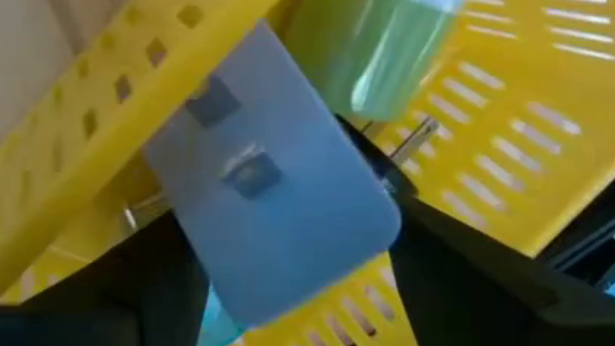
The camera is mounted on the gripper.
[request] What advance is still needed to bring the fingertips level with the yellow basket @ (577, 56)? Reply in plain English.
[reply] That'd be 0.022 m.
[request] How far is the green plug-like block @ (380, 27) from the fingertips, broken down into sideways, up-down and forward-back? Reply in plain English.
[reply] It needs 0.015 m right, 0.041 m up and 0.002 m forward.
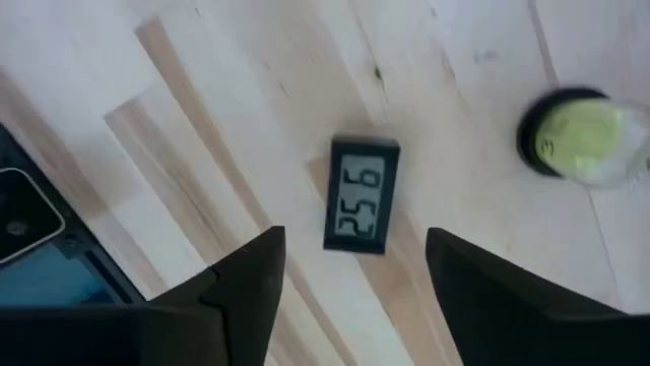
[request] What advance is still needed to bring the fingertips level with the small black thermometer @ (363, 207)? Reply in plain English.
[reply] That'd be 0.065 m.
